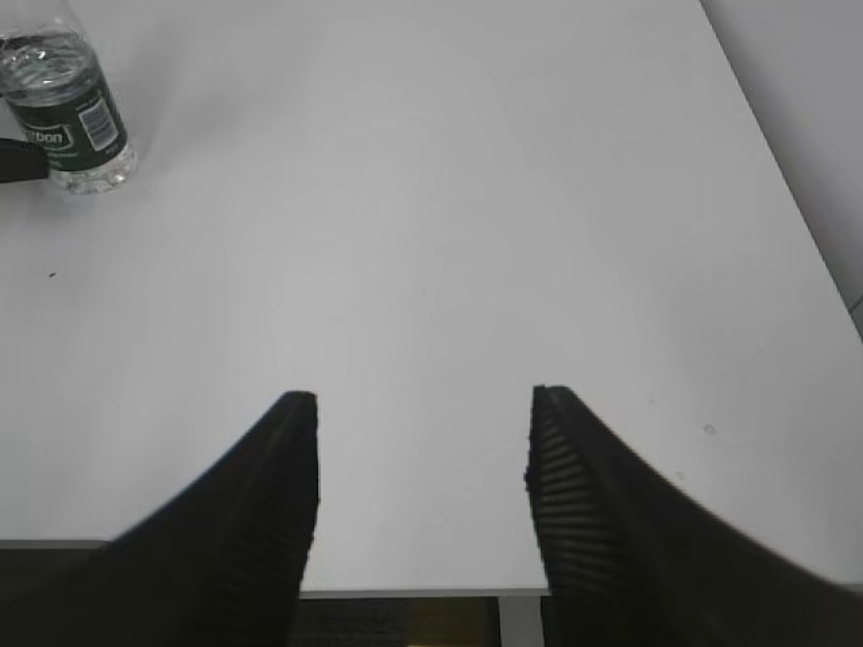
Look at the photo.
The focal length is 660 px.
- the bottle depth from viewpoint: 17.0 inches
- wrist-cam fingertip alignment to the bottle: 8.9 inches left, then 0.1 inches up
